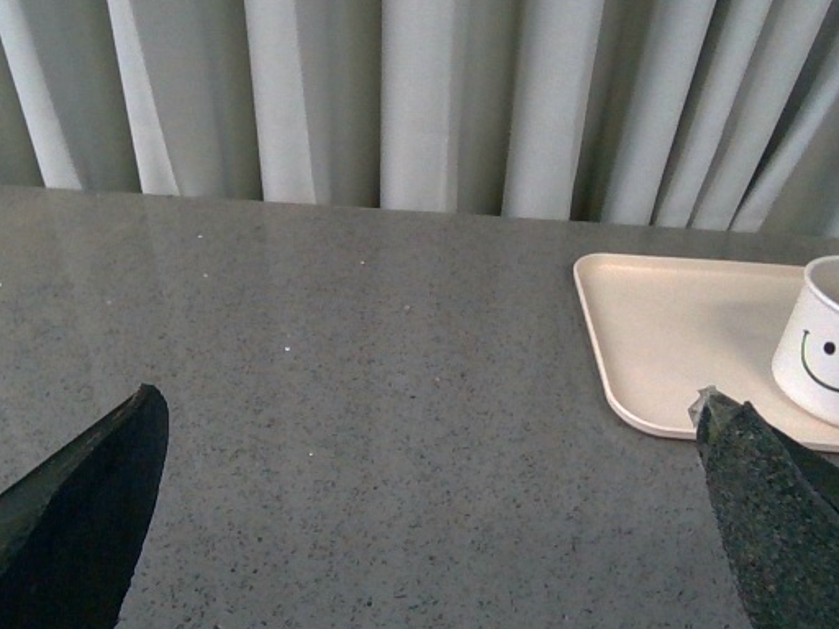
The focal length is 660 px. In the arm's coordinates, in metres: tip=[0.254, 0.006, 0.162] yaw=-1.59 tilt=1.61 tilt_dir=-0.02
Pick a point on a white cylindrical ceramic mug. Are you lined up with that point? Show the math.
White cylindrical ceramic mug: pixel (833, 361)
Where the gripper would land if it went straight down: below the image
Offset right in the image ≈ 0.295 m
Offset up in the image ≈ 0.264 m
Image right, in the arm's axes = (cos(yaw), sin(yaw)) = (cos(-1.59), sin(-1.59)) = (-0.019, -1.000)
Image up, in the arm's axes = (-sin(yaw), cos(yaw)) = (1.000, -0.019)
Move = offset right × image right + offset up × image up = 0.295 × (-0.019, -1.000) + 0.264 × (1.000, -0.019) = (0.258, -0.300) m
Target = tip + move = (0.254, 0.006) + (0.258, -0.300) = (0.512, -0.294) m
Distance to move = √(0.258² + (-0.300)²) = 0.396 m
Lined up (within 0.02 m)? 0.396 ≥ 0.02, so no
